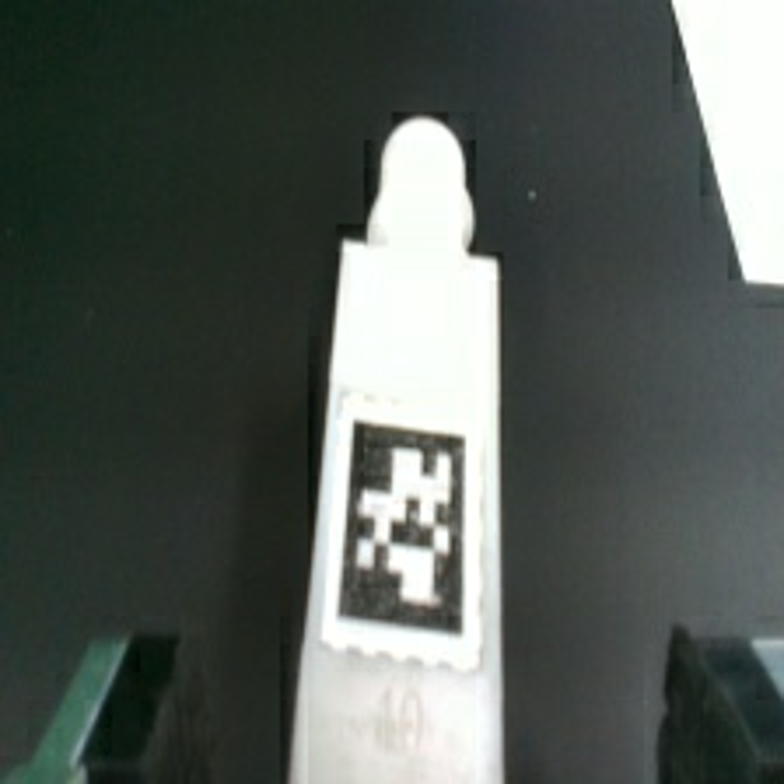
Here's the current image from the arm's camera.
Compute the depth of the square black-and-white tag at pixel 404,516 in camera coordinates.
A) 161 millimeters
B) 282 millimeters
C) 92 millimeters
D) 493 millimeters
Answer: C
I'm about to grab the square black-and-white tag at pixel 404,516. How wide is it?
A) 39 millimeters
B) 24 millimeters
Answer: B
